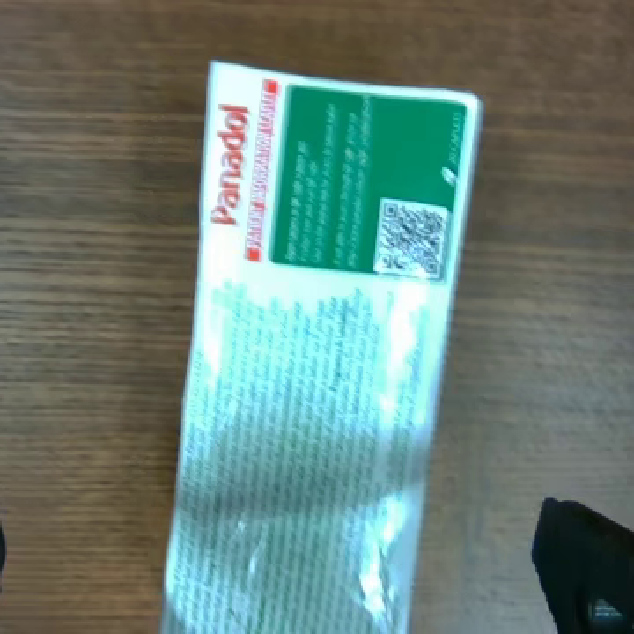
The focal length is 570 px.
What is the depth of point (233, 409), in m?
0.11
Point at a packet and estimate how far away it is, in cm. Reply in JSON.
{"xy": [333, 203], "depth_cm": 10.9}
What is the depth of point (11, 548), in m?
0.14
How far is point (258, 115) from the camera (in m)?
0.11
